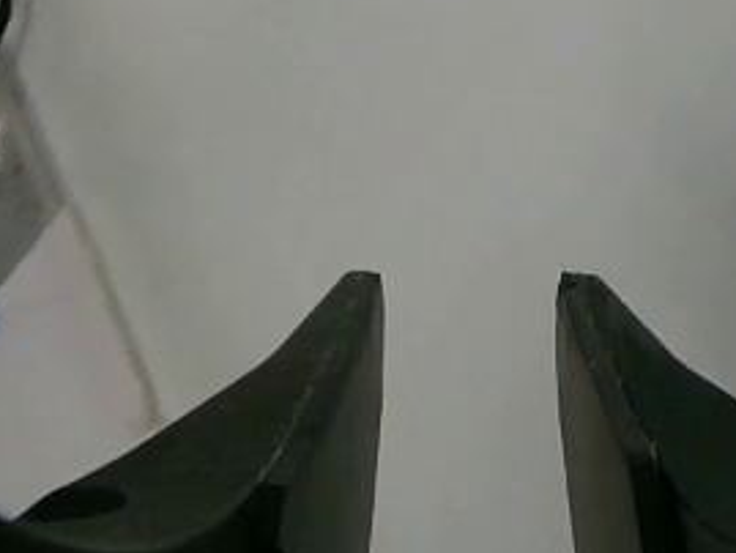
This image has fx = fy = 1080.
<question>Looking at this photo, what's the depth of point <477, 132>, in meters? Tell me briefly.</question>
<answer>From the lens, point <477, 132> is about 0.398 m away.</answer>
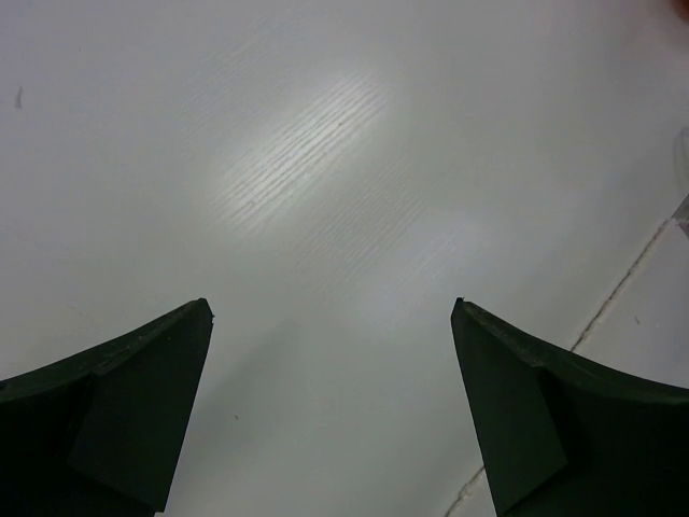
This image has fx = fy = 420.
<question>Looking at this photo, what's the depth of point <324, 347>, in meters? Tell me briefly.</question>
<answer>From the lens, point <324, 347> is about 0.338 m away.</answer>
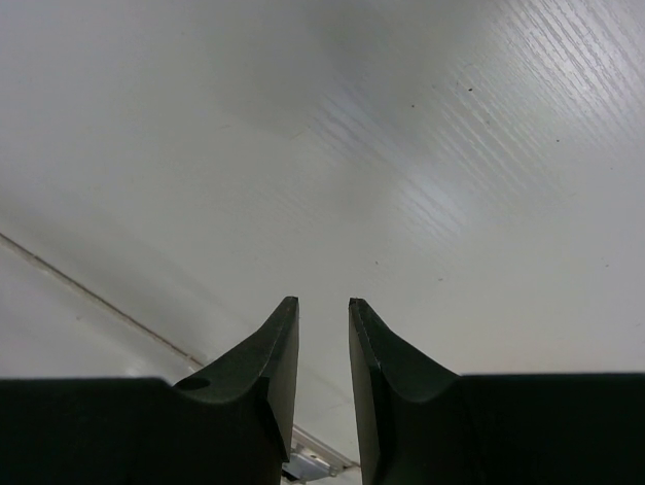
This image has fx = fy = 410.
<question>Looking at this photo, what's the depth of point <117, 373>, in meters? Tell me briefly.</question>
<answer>From the lens, point <117, 373> is about 0.450 m away.</answer>
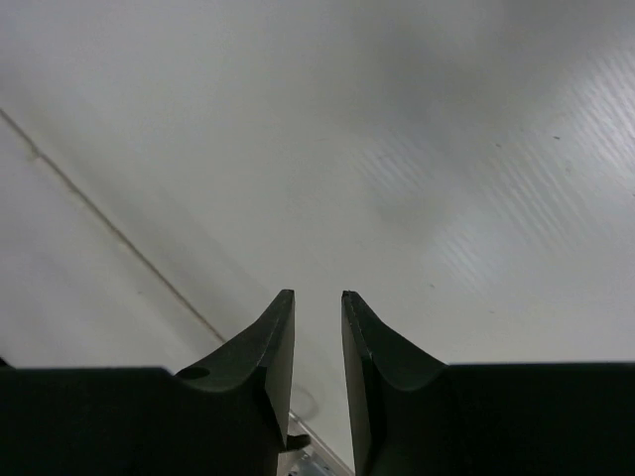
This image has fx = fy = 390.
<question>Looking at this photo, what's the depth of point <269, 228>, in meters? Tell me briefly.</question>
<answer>From the lens, point <269, 228> is about 0.298 m away.</answer>
